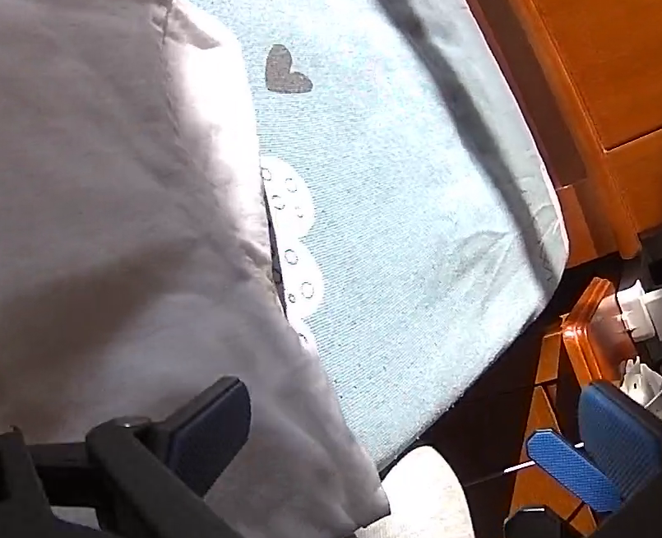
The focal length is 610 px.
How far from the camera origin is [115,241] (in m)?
0.205

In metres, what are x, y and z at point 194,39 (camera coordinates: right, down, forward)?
(-0.065, -0.103, 0.265)

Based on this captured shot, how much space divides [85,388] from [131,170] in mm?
82

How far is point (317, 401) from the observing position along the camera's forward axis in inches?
10.22

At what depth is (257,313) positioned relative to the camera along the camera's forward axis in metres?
0.249

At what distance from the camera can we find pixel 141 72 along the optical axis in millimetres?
235

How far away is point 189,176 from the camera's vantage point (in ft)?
0.794

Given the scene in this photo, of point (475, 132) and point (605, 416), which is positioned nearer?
point (605, 416)

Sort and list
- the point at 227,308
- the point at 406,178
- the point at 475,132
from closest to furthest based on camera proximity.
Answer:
the point at 227,308 < the point at 406,178 < the point at 475,132

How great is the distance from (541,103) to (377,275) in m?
0.475

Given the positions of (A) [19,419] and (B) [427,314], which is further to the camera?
(B) [427,314]

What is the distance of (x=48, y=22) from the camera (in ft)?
0.672

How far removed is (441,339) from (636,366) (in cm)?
37.6

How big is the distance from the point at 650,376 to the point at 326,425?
0.557 meters

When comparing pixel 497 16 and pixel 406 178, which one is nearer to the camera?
pixel 406 178

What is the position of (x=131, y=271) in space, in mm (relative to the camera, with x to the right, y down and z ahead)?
(-69, 1, 207)

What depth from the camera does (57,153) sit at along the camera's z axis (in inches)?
7.70

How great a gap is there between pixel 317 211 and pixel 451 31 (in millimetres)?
381

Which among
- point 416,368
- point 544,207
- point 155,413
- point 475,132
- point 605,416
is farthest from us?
point 544,207

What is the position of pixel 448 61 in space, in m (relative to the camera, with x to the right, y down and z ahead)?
(0.113, -0.206, 0.581)

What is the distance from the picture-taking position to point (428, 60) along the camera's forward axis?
0.539 meters

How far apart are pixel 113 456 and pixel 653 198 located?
754mm

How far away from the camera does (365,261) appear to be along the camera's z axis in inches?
14.37
